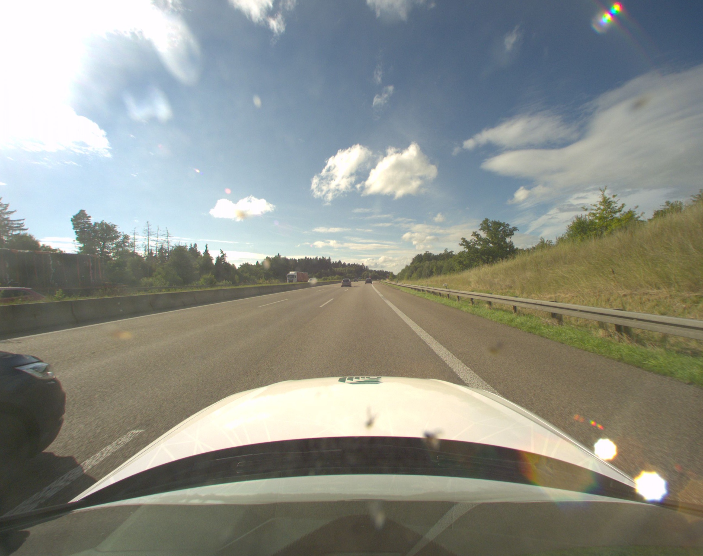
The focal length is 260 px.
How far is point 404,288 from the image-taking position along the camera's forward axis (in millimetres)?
32234

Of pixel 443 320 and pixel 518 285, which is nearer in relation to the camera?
pixel 443 320

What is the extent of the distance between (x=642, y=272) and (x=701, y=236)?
2003 millimetres

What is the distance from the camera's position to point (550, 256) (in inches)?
607

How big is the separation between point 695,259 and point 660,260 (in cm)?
65

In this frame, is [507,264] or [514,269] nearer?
[514,269]

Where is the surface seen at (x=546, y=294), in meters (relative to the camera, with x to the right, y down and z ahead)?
(8.88, 0.81, 12.32)

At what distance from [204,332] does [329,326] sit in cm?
356

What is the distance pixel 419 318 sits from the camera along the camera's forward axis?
9.60 m

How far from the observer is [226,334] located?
721 centimetres

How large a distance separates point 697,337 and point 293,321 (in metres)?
9.28

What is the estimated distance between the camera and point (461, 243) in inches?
2454

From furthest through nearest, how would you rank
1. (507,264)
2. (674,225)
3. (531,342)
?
(507,264) → (674,225) → (531,342)

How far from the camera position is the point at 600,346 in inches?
204

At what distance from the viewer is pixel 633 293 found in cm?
827

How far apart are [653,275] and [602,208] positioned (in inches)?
370

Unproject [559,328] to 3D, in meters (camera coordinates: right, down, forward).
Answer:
(5.16, 1.31, 6.68)

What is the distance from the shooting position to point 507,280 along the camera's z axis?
16235 millimetres

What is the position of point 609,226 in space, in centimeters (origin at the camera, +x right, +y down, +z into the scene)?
(1310, -255, 1362)

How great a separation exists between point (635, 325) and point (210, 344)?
354 inches

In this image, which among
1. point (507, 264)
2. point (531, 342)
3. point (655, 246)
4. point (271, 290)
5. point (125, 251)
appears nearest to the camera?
point (531, 342)

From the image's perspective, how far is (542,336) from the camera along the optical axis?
258 inches

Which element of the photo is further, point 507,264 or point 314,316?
point 507,264
